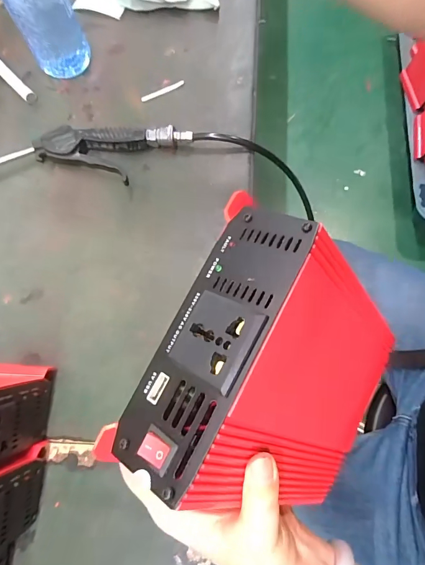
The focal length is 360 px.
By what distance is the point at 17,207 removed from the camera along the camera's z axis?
0.446 m

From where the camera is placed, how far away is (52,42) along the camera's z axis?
47.0 centimetres

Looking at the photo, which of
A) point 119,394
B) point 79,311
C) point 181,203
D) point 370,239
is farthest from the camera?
point 370,239

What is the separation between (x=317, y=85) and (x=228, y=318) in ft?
4.760

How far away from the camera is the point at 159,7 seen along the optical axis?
20.99 inches

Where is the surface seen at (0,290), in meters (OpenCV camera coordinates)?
(-0.224, 0.010, 0.405)

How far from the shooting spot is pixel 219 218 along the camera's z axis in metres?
0.415

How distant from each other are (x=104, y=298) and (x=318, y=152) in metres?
1.136

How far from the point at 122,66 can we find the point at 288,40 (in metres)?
0.996

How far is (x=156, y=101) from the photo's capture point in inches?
19.02

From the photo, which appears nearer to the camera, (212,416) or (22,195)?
(212,416)

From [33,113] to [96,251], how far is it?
0.226m

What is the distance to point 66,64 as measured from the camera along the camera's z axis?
496 millimetres

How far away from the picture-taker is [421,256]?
1111 mm

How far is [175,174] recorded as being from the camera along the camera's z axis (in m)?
0.446

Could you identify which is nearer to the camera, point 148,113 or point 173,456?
point 173,456

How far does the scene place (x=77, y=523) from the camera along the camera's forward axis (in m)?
0.319

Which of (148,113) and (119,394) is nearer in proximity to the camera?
(119,394)

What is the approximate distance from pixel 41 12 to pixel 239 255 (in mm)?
434

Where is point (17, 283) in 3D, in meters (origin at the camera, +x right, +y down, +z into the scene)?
(-0.207, 0.002, 0.406)

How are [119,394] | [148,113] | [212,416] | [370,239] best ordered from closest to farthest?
[212,416]
[119,394]
[148,113]
[370,239]

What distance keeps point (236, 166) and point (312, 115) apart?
101.7 centimetres

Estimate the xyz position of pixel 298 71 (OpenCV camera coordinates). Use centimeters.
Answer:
(32.1, -76.6, 133.9)
